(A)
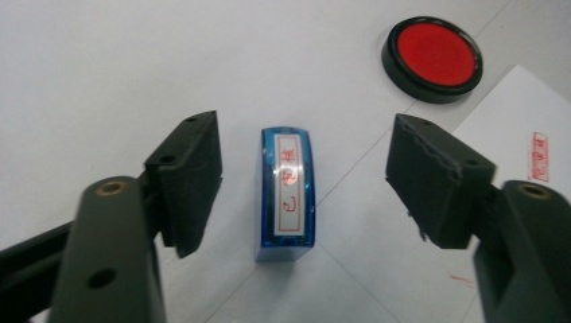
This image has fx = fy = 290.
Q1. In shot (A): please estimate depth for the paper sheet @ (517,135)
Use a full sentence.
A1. The distance between the camera and the paper sheet @ (517,135) comes out to 19.6 centimetres.

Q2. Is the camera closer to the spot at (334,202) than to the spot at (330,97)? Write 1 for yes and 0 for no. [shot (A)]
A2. 1

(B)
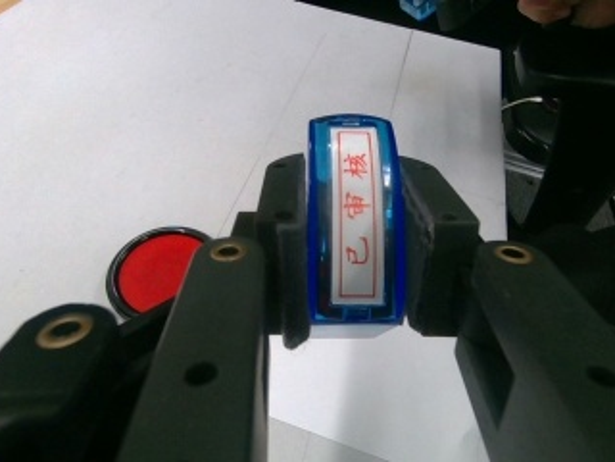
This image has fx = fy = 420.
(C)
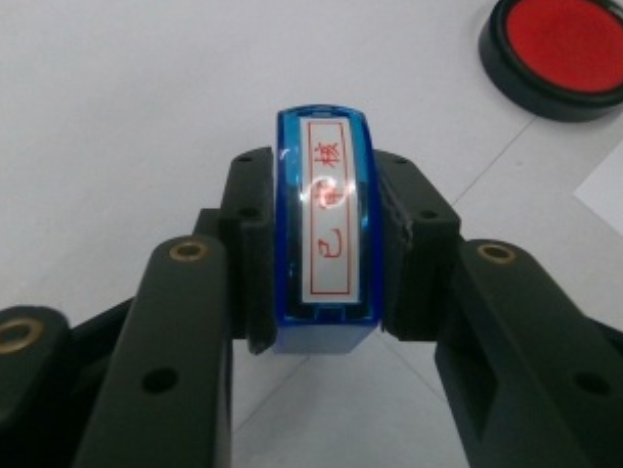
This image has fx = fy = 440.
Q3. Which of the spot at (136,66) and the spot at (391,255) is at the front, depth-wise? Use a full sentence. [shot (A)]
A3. Measured from the camera, the closer of the spot at (136,66) and the spot at (391,255) is the spot at (391,255).

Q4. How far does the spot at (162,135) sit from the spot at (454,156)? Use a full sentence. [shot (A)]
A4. In the real scene, the spot at (454,156) and the spot at (162,135) are separated by 14.7 centimetres, point to point.

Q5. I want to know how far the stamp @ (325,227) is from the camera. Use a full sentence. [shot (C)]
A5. The distance from the camera to the stamp @ (325,227) is 9.7 centimetres.

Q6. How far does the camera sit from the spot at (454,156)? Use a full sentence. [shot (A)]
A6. From the lens, the spot at (454,156) is about 8.0 centimetres away.

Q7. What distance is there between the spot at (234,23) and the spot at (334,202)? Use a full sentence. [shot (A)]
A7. The segment joining the spot at (234,23) and the spot at (334,202) has a length of 14.4 centimetres.

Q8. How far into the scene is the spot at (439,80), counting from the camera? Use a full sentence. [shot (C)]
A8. Looking through the camera, the spot at (439,80) is about 19.4 centimetres away.

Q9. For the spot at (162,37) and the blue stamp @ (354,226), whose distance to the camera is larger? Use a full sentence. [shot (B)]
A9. Depth comparison of the spot at (162,37) and the blue stamp @ (354,226): the farther is the spot at (162,37).

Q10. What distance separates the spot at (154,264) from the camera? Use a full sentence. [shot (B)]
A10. Looking through the camera, the spot at (154,264) is about 25.0 centimetres away.

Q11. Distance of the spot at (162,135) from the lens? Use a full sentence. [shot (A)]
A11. The depth of the spot at (162,135) is 16.7 centimetres.

